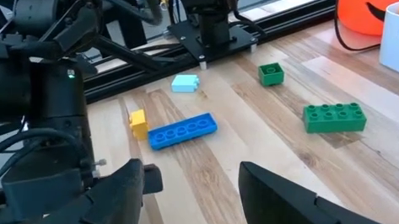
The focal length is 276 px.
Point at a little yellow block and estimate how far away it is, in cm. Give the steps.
Position in the image: (138, 123)
Endpoints: (135, 110), (142, 140)
Span in the image = sqrt((142 - 135)**2 + (140 - 110)**2) = 31 px
Actual span ~ 4.6 cm
Depth = focal length * actual span / span in the image = 276 * 4.6 / 31 = 41.0 cm
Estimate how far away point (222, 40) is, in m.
0.531
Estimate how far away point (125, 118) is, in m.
0.463
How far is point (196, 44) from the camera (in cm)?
55.8
